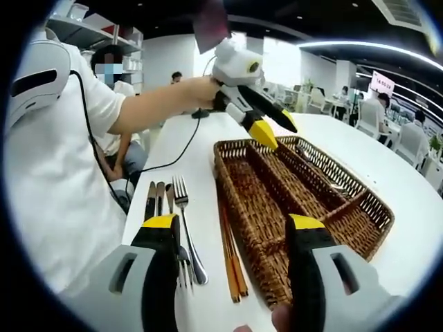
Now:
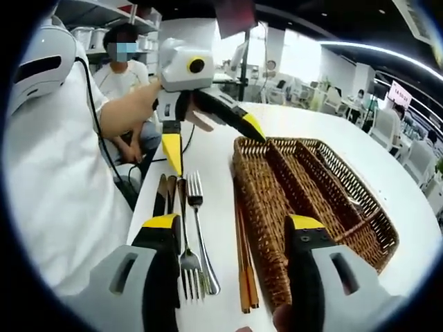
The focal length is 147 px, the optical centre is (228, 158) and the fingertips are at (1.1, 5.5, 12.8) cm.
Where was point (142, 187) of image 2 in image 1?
[134, 194]
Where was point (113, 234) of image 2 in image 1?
[110, 237]
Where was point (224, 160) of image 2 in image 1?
[206, 164]
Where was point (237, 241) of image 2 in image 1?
[221, 233]
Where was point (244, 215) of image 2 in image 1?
[226, 209]
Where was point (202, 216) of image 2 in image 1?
[188, 214]
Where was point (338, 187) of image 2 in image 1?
[320, 177]
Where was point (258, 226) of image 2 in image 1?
[240, 217]
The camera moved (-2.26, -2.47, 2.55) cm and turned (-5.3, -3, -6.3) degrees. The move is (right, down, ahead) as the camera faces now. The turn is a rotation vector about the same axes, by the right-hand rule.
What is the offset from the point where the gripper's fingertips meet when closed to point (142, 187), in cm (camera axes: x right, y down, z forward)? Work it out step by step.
Match in image 1: (134, 194)
Lens distortion: too large to triangulate
Depth ≈ 23.7 cm
Right of the camera ≈ -15.9 cm
Down from the camera ≈ 5.4 cm
Offset = (right, down, depth) − fingertips = (-15.9, 5.4, 23.7) − (1.1, 5.5, 12.8) = (-17.0, -0.1, 10.9) cm
If I closed now, would that point be between the fingertips? no
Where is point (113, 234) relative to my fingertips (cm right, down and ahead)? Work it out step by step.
Match in image 1: (110, 237)
Lens distortion: too large to triangulate
Depth ≈ 14.5 cm
Right of the camera ≈ -17.2 cm
Down from the camera ≈ 11.4 cm
Offset = (right, down, depth) − fingertips = (-17.2, 11.4, 14.5) − (1.1, 5.5, 12.8) = (-18.3, 5.9, 1.7) cm
If I closed now, would that point be between the fingertips? no
